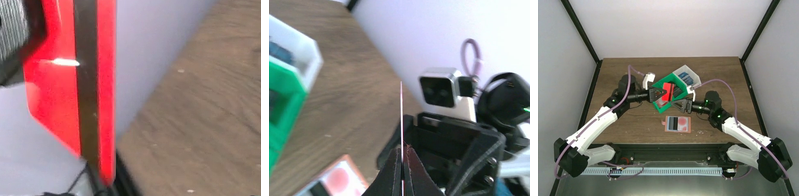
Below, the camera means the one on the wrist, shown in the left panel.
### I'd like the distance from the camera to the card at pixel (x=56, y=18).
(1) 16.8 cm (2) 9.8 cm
2

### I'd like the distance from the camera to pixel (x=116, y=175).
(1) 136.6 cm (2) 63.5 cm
2

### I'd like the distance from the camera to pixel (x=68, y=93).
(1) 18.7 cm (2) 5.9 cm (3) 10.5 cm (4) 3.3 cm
3

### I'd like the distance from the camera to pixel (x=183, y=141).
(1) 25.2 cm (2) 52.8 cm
2

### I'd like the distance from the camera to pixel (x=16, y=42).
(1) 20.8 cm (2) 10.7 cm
2

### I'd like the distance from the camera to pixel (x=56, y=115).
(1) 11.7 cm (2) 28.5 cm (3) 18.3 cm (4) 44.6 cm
1

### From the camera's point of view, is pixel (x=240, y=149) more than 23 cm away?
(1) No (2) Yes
2

